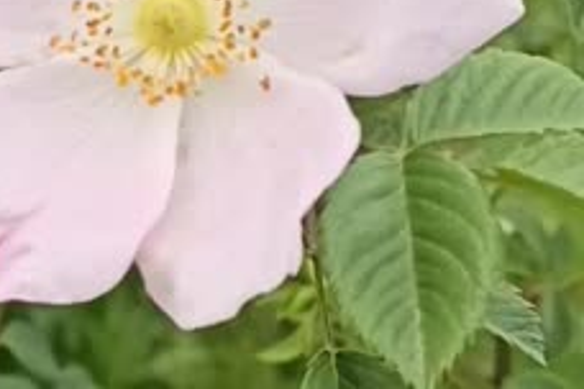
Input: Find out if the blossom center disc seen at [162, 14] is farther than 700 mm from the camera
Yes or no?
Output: no
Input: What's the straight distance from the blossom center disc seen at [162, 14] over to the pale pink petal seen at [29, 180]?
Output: 20 mm
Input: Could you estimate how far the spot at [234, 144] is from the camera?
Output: 276 mm
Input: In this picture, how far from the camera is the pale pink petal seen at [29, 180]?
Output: 276 mm
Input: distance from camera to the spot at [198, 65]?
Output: 285 mm
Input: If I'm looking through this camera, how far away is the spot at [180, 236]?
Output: 267 mm
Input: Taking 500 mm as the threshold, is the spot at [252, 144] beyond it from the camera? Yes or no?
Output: no
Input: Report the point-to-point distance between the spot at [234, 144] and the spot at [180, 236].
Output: 12 mm
